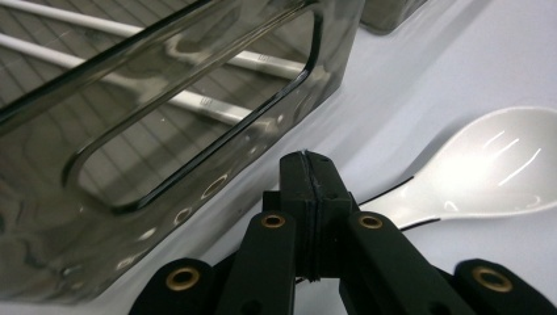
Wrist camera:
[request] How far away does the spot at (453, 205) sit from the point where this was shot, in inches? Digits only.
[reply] 4.5
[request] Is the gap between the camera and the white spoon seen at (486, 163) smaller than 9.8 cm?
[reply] no
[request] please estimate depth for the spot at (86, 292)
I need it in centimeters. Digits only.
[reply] 9.5
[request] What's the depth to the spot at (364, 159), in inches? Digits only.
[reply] 5.2
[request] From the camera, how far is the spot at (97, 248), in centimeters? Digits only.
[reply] 8.4
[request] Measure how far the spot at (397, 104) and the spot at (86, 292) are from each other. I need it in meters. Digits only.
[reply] 0.154
